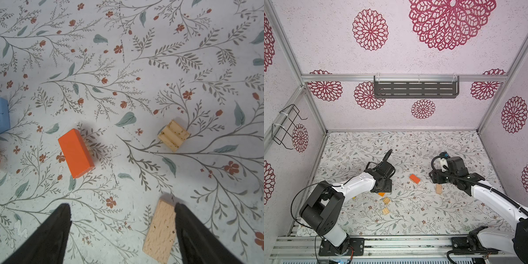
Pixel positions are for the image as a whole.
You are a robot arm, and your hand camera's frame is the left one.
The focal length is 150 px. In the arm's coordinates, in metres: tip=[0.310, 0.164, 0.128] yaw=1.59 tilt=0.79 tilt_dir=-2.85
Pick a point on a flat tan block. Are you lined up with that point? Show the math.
Flat tan block: at (160, 230)
Going straight down, the gripper lands at: (142, 192)
Offset right in the image: about 0.020 m
Offset up in the image: about -0.038 m
Image right, in the arm's axes = (cos(yaw), sin(yaw)) = (cos(1.59), sin(1.59)) = (-0.019, 1.000)
Image up, in the arm's axes = (-sin(yaw), cos(yaw)) = (-1.000, -0.019)
Move = offset right * image right + offset up * image up = 0.020 * (-0.019, 1.000) + (-0.038) * (-1.000, -0.019) = (0.038, 0.021) m
Goal = tip + move = (0.310, 0.164) + (0.038, 0.021) = (0.348, 0.185) m
Length of the move = sqrt(0.038^2 + 0.021^2) = 0.043 m
Lined up (within 0.02 m)? 0.043 >= 0.02, so no
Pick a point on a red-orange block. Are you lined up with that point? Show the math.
Red-orange block: at (76, 153)
Going straight down, the gripper lands at: (142, 192)
Offset right in the image: about -0.086 m
Offset up in the image: about 0.049 m
Image right, in the arm's axes = (cos(yaw), sin(yaw)) = (cos(1.59), sin(1.59)) = (-0.019, 1.000)
Image up, in the arm's axes = (-sin(yaw), cos(yaw)) = (-1.000, -0.019)
Move = offset right * image right + offset up * image up = -0.086 * (-0.019, 1.000) + 0.049 * (-1.000, -0.019) = (-0.047, -0.087) m
Goal = tip + move = (0.310, 0.164) + (-0.047, -0.087) = (0.263, 0.077) m
Length of the move = sqrt((-0.047)^2 + (-0.087)^2) = 0.099 m
Lined up (within 0.02 m)? 0.099 >= 0.02, so no
